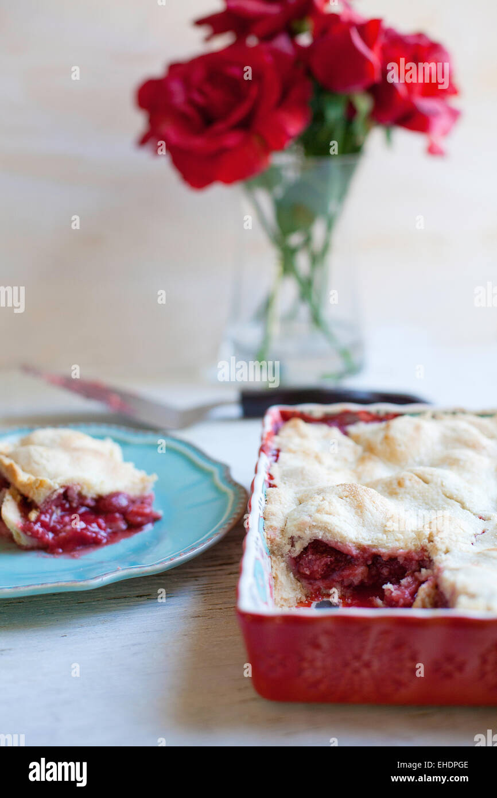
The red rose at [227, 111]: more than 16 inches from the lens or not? yep
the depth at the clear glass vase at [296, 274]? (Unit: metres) Roughly 0.773 metres from the viewpoint.
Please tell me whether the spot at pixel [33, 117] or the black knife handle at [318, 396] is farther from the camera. Probably the spot at pixel [33, 117].
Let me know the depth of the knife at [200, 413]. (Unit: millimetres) About 735 millimetres from the camera.
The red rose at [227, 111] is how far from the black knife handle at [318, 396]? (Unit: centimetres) 19.0 centimetres
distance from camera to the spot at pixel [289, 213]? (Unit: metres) About 0.757 metres.
